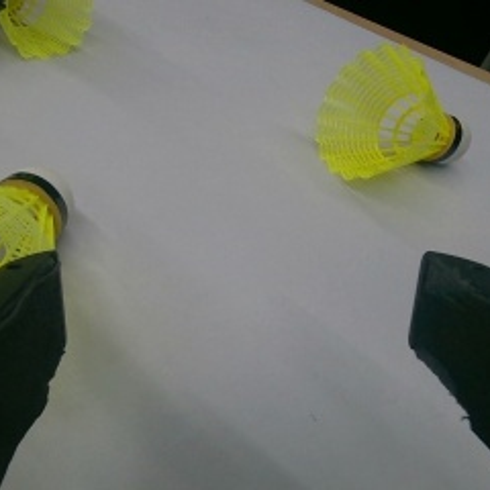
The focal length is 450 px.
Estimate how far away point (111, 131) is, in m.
0.221
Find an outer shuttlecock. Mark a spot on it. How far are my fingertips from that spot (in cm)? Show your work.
Where the fingertips would meet: at (234, 270), depth ≈ 11.2 cm
Outer shuttlecock: at (388, 127), depth ≈ 24.7 cm
Forward = object depth - fingertip depth = 24.7 - 11.2 = 13.5 cm
Right of the fingertips ≈ 9.7 cm
Down from the fingertips ≈ -7.2 cm
Distance = sqrt(forward^2 + right^2 + down^2) = sqrt(13.5^2 + 9.7^2 + (-7.2)^2) = 18.1 cm
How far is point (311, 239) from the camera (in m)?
0.192
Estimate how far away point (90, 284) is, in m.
0.156
